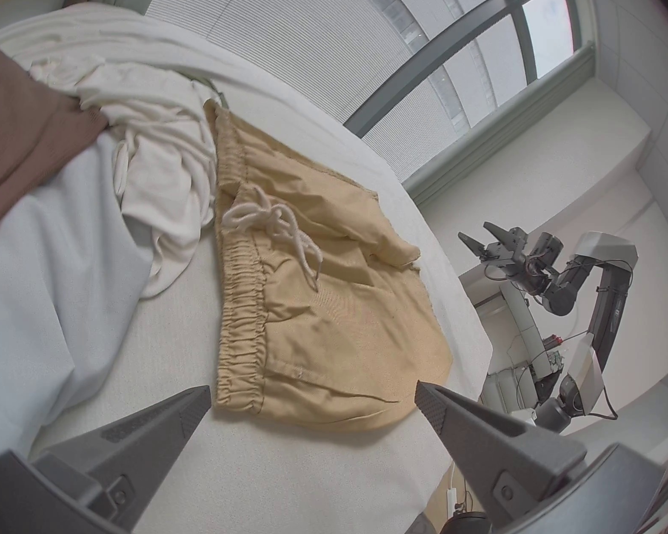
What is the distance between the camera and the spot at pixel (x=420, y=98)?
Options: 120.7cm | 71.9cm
120.7cm
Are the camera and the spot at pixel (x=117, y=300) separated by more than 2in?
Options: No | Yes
Yes
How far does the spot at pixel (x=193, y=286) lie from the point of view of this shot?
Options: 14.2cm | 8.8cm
14.2cm
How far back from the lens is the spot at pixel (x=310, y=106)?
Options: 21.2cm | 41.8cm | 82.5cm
82.5cm
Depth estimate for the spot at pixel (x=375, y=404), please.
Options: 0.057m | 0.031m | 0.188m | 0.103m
0.188m
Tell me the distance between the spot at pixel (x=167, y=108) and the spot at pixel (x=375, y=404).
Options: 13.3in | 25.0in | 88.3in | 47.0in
13.3in
